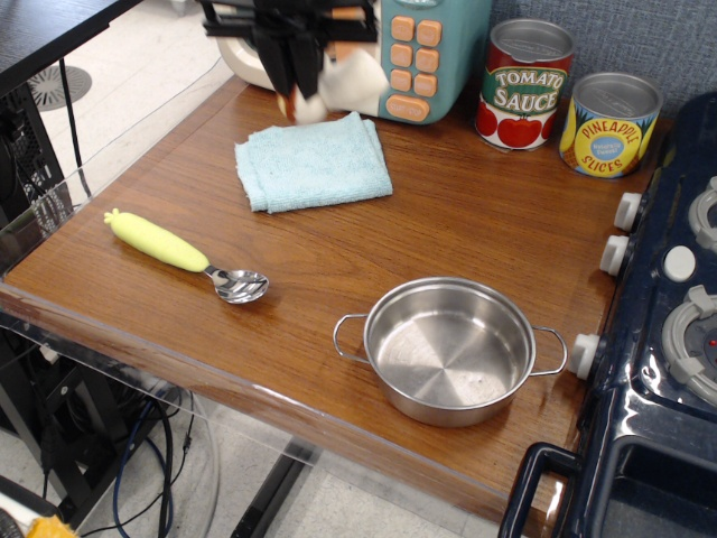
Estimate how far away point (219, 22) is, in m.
0.39
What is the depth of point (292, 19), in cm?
38.1
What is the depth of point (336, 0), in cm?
35.8
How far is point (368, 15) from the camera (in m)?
0.36
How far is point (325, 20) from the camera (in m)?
0.38
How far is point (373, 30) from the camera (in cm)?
37.0
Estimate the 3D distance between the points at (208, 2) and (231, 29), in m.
0.02
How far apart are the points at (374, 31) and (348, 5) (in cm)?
2.2
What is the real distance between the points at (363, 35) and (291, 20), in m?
0.04
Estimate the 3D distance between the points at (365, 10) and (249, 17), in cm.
7.0
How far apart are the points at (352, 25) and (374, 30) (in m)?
0.01
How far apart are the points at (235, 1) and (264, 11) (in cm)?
1.8
